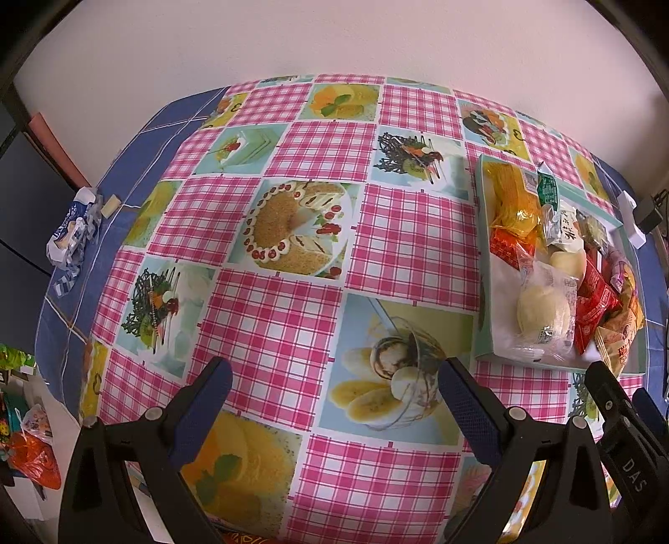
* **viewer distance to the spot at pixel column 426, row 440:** 16.2 cm
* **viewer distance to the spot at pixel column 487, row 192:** 21.5 cm
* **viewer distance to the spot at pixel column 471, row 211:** 23.6 cm
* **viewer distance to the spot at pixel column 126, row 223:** 27.6 cm
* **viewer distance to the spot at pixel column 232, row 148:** 30.3 cm
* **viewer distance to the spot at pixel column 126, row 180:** 32.3 cm
